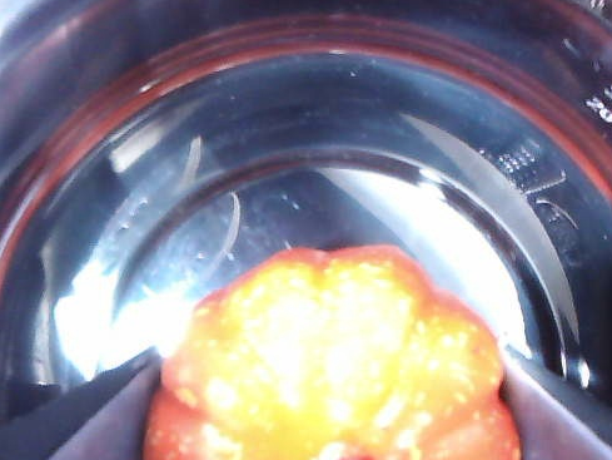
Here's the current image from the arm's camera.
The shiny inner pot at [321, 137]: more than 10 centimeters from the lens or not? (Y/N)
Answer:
Y
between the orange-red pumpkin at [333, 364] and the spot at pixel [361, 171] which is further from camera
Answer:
the spot at pixel [361, 171]
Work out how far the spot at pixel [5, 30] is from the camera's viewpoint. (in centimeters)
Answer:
11.1 centimeters
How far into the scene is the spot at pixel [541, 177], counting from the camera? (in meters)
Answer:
0.163 meters
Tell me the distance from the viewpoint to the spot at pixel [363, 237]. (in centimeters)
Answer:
17.9 centimeters
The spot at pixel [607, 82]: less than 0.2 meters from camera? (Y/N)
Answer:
Y
